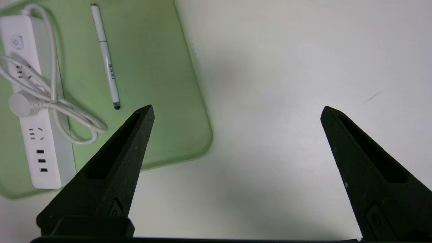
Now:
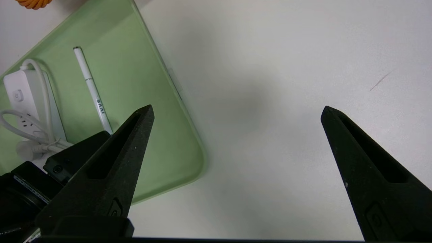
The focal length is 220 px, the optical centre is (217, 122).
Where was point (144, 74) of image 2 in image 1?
[166, 48]
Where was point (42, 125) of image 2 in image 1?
[43, 80]
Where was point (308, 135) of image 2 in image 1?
[309, 130]
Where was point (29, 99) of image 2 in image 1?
[31, 49]
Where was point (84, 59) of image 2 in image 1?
[101, 19]
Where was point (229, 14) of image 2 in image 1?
[261, 8]
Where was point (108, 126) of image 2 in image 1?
[116, 93]
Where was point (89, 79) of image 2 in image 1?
[103, 41]
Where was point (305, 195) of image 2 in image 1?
[296, 181]
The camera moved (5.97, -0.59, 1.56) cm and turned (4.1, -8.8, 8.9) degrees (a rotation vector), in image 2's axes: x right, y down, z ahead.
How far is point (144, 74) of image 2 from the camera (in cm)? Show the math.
Same point in image 1: (166, 48)
Lens distortion: small
Corrected for the turn = (166, 48) rotated by (-4.1, 8.8, -8.9) degrees = (192, 73)
Shift in x = 192 − 144 = 48 px
Pixels from centre = 192 − 217 = -25 px
Depth = (focal length × move right − pixels from centre × move ahead) / shift = (220 × 5.97 − (-25) × 1.56) / 48 = (1313.4 − (-39)) / 48 = 1352.4 / 48 = 28.2 cm
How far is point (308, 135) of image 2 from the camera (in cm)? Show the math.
Same point in image 1: (309, 130)
Lens distortion: small
Corrected for the turn = (309, 130) rotated by (-4.1, 8.8, -8.9) degrees = (353, 129)
Shift in x = 353 − 308 = 45 px
Pixels from centre = 353 − 217 = 136 px
Depth = (focal length × move right − pixels from centre × move ahead) / shift = (220 × 5.97 − 136 × 1.56) / 45 = (1313.4 − 212.16) / 45 = 1101.24 / 45 = 24.5 cm
